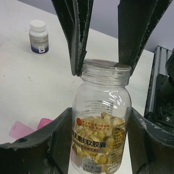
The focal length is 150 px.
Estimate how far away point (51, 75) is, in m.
0.403
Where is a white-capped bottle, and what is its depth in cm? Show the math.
Position in the image: (38, 37)
Edge pixels: (36, 19), (41, 53)
Size in pixels = √((41 − 36)² + (53 − 19)²) = 34 px
Real size ≈ 9.1 cm
Distance from the camera = focal length × real size / size in pixels = 150 × 9.1 / 34 = 40.1 cm
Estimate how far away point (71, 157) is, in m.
0.129
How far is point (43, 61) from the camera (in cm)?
43.1
